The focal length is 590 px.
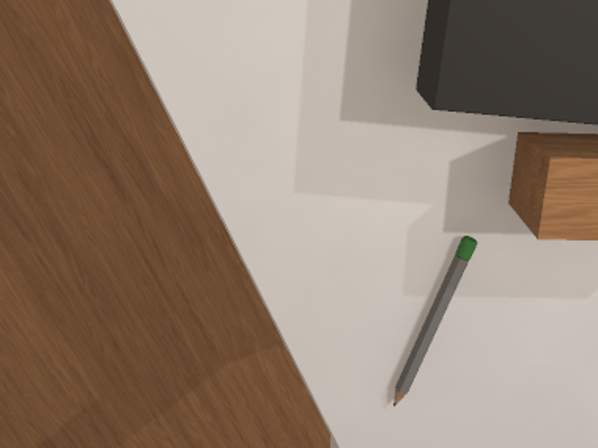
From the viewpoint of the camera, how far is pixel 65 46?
3.791 ft

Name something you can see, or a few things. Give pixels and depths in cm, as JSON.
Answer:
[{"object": "pencil", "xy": [435, 316], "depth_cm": 36.9}]

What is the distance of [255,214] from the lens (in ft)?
1.17

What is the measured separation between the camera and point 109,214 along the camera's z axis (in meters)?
1.29

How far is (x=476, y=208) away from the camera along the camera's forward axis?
350 mm

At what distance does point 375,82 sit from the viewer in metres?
0.32

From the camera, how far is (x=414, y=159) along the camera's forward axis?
1.114 ft

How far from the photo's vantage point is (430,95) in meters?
0.28

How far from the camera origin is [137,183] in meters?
1.26
